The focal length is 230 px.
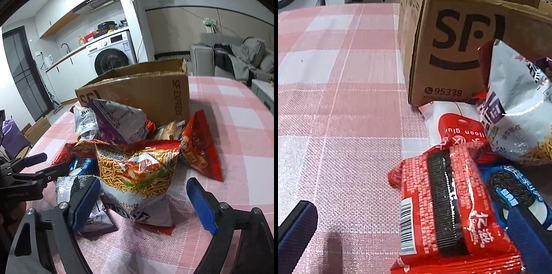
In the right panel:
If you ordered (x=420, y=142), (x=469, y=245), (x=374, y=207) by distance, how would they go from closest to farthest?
(x=469, y=245) < (x=374, y=207) < (x=420, y=142)

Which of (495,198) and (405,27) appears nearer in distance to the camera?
(495,198)

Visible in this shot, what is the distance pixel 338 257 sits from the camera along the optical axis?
12.3 cm

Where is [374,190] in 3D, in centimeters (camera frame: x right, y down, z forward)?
(-2.8, 3.7, 15.7)

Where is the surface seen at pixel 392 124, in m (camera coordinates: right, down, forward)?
(-0.019, -0.010, 0.195)

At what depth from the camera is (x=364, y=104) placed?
0.208m

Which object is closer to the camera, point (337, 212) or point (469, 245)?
point (469, 245)

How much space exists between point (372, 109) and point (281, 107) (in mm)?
91

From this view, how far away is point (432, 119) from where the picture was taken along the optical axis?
7.73 inches

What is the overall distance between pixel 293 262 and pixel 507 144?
14.4cm

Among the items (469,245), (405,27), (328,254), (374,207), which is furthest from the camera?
(405,27)

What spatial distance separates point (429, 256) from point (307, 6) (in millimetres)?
1674

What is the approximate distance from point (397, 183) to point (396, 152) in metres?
0.029

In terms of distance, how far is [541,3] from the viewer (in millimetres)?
273

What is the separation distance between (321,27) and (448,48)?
0.258 metres

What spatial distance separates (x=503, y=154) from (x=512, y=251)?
7.5cm

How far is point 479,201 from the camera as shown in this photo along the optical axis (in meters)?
0.110

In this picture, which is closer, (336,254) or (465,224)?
(465,224)

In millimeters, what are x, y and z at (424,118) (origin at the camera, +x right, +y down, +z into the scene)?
(9, -16, 202)

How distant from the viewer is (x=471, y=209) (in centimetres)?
10.7

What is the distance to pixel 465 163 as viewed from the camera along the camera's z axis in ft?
0.421

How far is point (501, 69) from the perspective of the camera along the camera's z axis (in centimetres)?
13.1

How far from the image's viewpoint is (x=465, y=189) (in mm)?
116
